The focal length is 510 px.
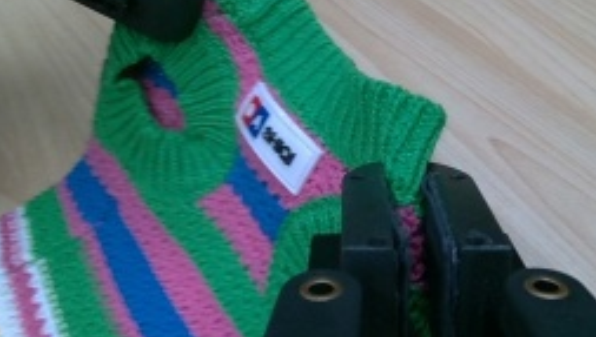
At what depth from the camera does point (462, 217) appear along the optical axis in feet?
0.262

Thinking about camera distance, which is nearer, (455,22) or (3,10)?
(455,22)

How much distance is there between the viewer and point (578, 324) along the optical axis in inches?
2.27

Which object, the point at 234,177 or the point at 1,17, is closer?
the point at 234,177

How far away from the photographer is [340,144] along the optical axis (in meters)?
0.128

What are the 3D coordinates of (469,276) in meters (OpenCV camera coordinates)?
(0.025, 0.016, 0.072)

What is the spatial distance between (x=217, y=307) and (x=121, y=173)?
0.068 m

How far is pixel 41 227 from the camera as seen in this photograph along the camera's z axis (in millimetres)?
204

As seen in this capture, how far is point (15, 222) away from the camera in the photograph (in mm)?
208

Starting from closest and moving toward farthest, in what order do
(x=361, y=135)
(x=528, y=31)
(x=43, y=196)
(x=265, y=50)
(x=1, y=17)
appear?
(x=361, y=135) < (x=265, y=50) < (x=43, y=196) < (x=528, y=31) < (x=1, y=17)

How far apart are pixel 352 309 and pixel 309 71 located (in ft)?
0.333

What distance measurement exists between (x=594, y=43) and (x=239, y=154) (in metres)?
0.175

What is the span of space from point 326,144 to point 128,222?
0.314 feet

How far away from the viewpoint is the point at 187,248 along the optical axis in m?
0.180

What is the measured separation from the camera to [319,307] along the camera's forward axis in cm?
6.5

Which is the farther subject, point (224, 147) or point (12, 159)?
point (12, 159)

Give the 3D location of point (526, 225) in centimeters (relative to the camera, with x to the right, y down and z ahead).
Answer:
(8.4, 2.1, 17.9)

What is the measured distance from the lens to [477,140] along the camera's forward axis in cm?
20.4

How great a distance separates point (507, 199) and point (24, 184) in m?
0.196

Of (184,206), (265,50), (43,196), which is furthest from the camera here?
(43,196)

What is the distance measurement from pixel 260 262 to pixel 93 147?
0.091 metres

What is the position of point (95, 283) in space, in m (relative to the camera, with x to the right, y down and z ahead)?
(-0.069, 0.040, 0.186)

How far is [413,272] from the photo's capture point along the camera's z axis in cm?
8.7
